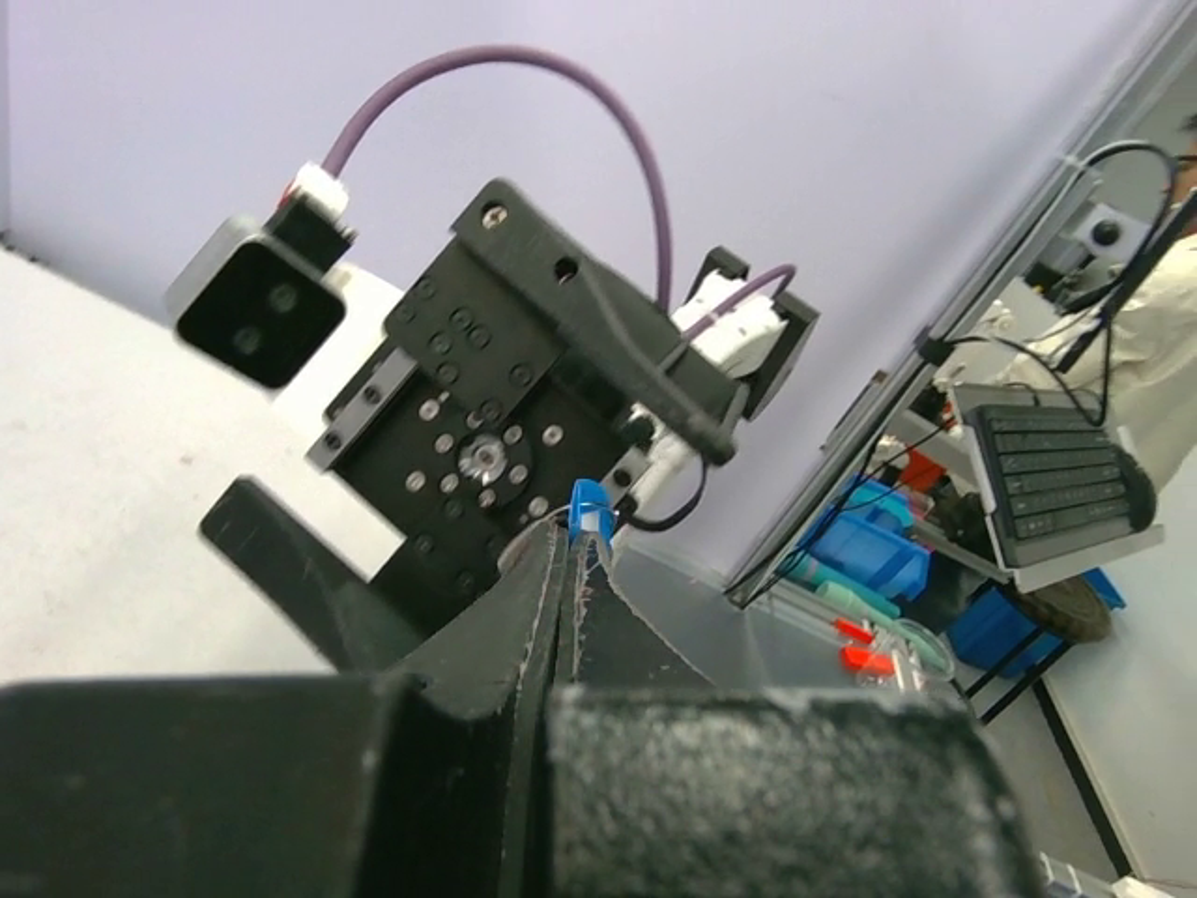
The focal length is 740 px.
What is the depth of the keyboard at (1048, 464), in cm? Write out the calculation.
Physical size: about 14.2 cm
Edges: (1035, 406), (1069, 550)
Apparent size = sqrt((1069 - 1035)^2 + (550 - 406)^2) = 148 px
Distance from the camera = focal length * physical size / apparent size = 740 * 14.2 / 148 = 71.0 cm
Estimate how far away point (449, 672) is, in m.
0.078
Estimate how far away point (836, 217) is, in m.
0.726
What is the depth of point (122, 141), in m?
0.823
